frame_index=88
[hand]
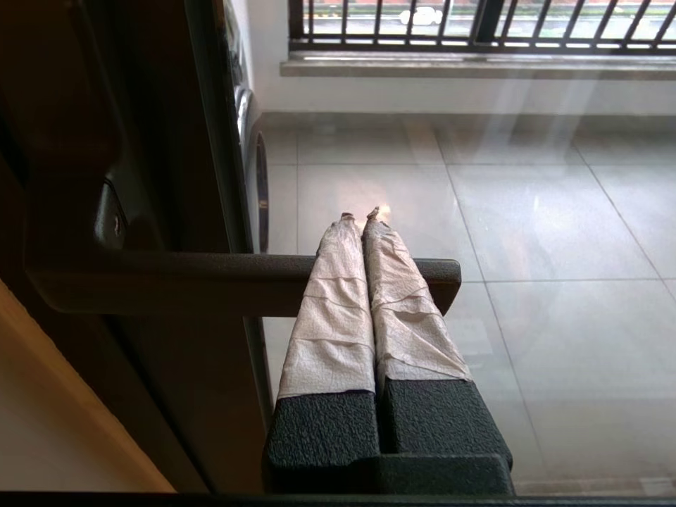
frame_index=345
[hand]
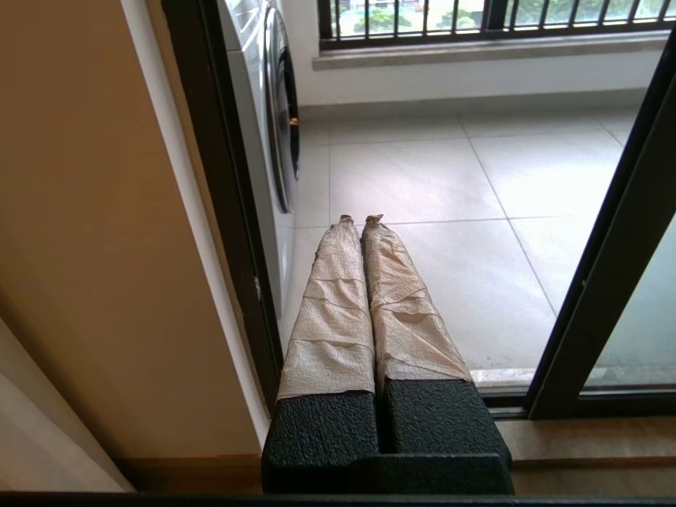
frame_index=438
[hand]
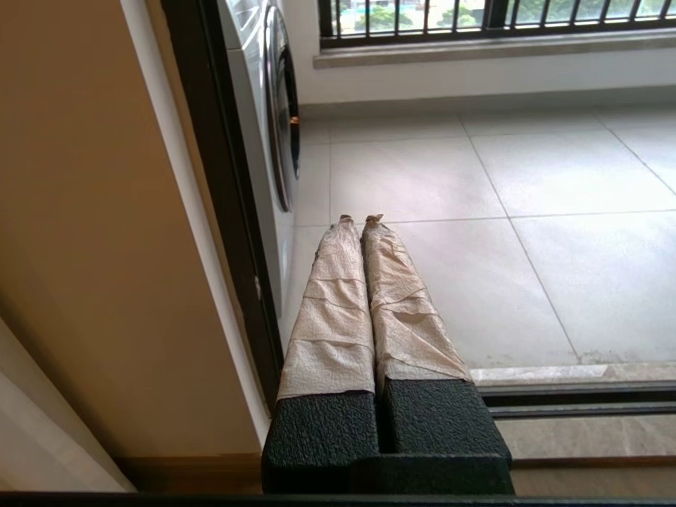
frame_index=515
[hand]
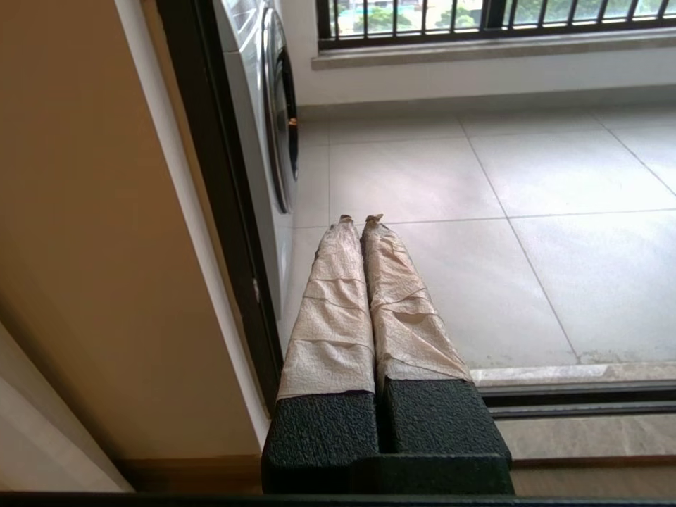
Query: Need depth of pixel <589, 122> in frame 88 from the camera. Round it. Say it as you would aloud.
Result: Two hundred sixteen centimetres.
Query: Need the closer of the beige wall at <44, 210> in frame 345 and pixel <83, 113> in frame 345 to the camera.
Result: Pixel <83, 113> in frame 345.
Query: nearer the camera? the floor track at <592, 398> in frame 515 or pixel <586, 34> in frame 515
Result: The floor track at <592, 398> in frame 515.
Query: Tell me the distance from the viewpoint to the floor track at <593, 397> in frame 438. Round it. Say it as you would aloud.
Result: One hundred five centimetres.
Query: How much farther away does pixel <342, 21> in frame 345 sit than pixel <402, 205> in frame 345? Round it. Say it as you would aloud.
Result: Forty-four centimetres.
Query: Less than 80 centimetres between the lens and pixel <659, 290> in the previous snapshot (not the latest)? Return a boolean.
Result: False
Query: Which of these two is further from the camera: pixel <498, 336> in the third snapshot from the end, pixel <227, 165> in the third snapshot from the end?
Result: Pixel <498, 336> in the third snapshot from the end.
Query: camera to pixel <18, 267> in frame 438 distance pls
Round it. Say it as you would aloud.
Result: Fifty-five centimetres.
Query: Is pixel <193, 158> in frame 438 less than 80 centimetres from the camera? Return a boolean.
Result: True
